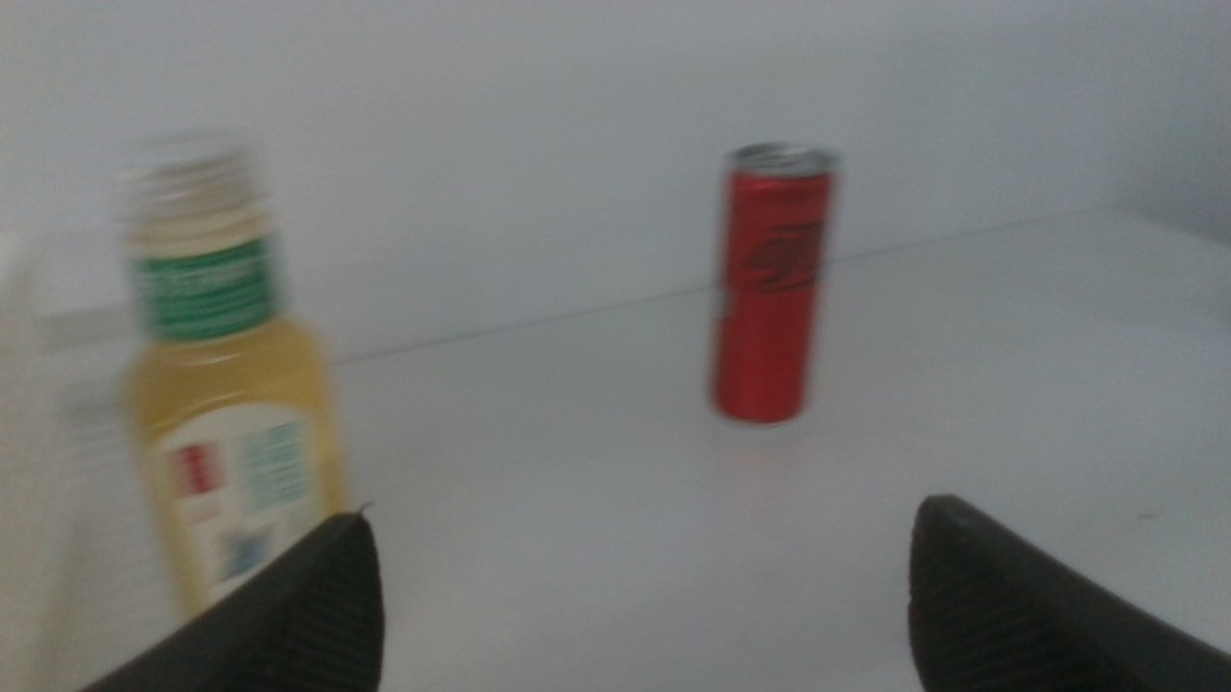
**Question:** I'm curious how wide the can is. Tell me briefly.
**Answer:** Probably around 4.9 cm.

**Question:** Can you tell me whether the can or the tea bottle is closer to the camera? Tell me briefly.
**Answer:** The tea bottle is closer to the camera.

**Question:** How long is the can from one end to the other? Tell me briefly.
**Answer:** Around 14.9 cm, longest side.

